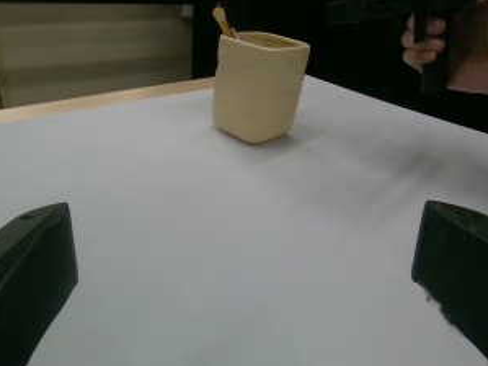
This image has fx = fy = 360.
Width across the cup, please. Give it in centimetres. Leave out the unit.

9.9

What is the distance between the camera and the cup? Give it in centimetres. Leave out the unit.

36.0

